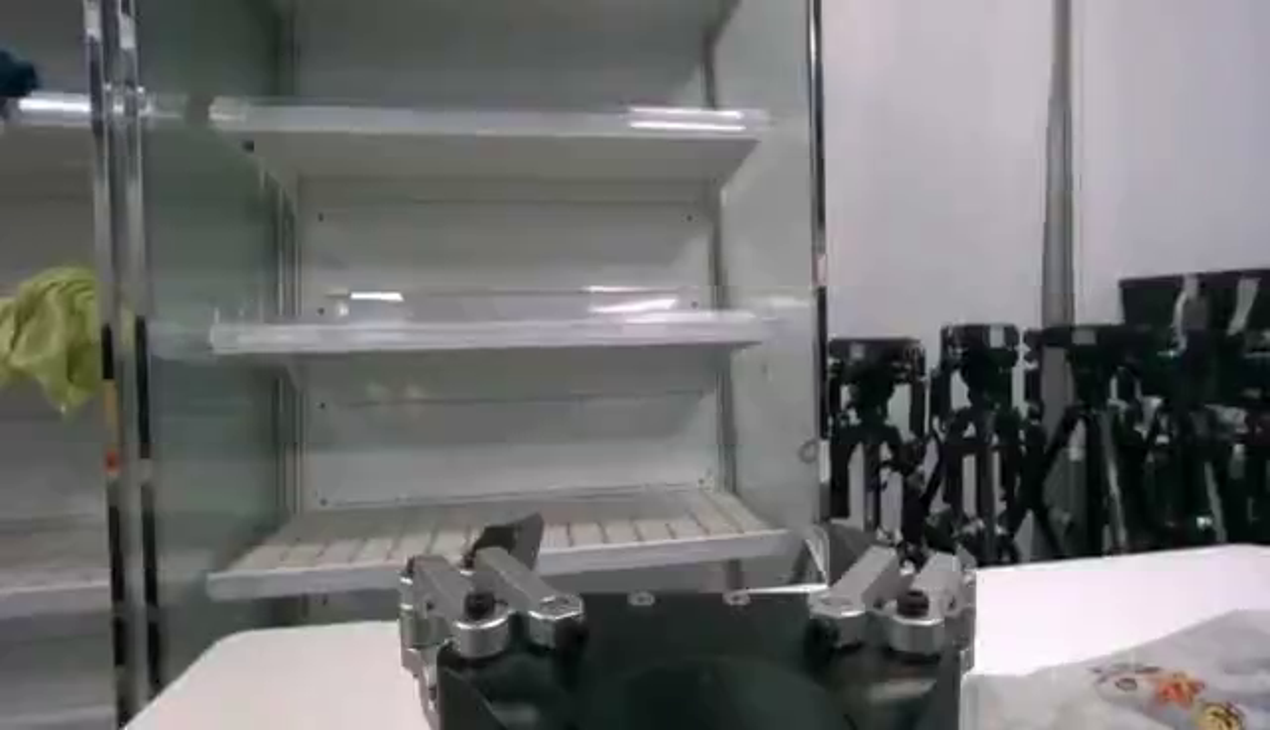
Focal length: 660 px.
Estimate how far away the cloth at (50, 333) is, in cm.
96.2
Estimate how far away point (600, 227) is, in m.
1.445
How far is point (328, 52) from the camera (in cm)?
135.1
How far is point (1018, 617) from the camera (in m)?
0.609
